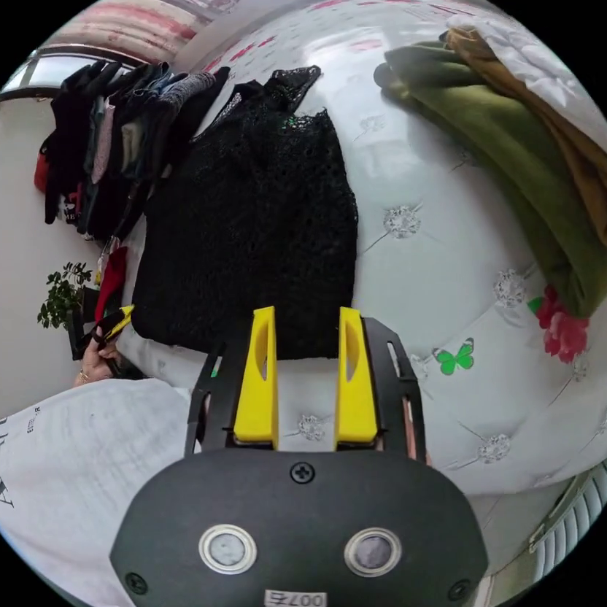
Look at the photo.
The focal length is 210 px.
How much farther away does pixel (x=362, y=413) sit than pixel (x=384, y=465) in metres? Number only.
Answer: 0.021
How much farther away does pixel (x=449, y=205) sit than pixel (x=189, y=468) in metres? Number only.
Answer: 0.118
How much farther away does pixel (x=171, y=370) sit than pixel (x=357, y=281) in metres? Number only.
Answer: 0.161
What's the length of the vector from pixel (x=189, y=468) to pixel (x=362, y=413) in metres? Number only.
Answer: 0.058
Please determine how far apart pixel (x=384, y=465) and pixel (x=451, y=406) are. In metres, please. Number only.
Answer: 0.159
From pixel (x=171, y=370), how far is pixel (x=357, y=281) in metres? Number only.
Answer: 0.395
